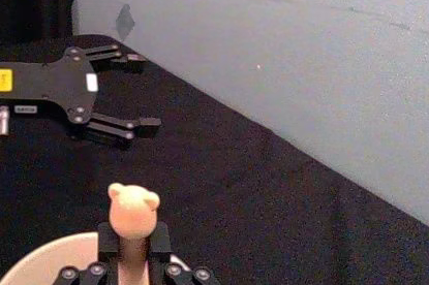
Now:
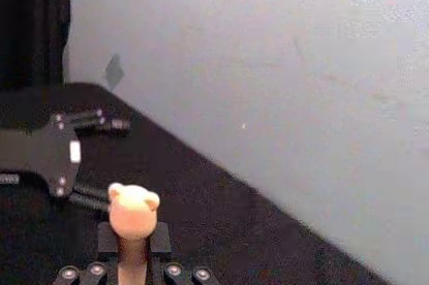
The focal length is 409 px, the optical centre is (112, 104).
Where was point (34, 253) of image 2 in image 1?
[52, 189]
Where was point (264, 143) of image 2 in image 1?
[279, 82]
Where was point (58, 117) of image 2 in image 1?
[73, 50]
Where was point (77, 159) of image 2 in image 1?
[94, 89]
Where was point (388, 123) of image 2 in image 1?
[409, 52]
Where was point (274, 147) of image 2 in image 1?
[289, 86]
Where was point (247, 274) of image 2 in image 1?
[263, 205]
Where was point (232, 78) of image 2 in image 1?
[246, 19]
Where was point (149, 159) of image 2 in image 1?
[162, 104]
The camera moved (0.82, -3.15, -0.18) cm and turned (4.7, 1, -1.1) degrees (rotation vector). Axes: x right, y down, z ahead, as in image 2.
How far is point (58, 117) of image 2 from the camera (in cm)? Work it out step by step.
Same point in image 1: (73, 50)
Lens distortion: small
Corrected for the turn = (73, 50) rotated by (-4.7, -1, 1.1) degrees = (67, 83)
Parallax in y = 83 - 117 = -34 px
Pixels from centre = 83 - 104 = -21 px
Depth = (focal length * move down - pixels from centre * move ahead) / parallax = (409 * (-3.15) - (-21) * (-0.18)) / (-34) = (-1288.35 - 3.78) / (-34) = -1292.13 / (-34) = 38.0 cm
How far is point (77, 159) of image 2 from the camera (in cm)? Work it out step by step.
Same point in image 1: (94, 89)
Lens distortion: small
Corrected for the turn = (94, 89) rotated by (-4.7, -1, 1.1) degrees = (87, 122)
Parallax in y = 122 - 159 = -37 px
Pixels from centre = 122 - 104 = 18 px
Depth = (focal length * move down - pixels from centre * move ahead) / parallax = (409 * (-3.15) - 18 * (-0.18)) / (-37) = (-1288.35 - (-3.24)) / (-37) = -1285.11 / (-37) = 34.7 cm
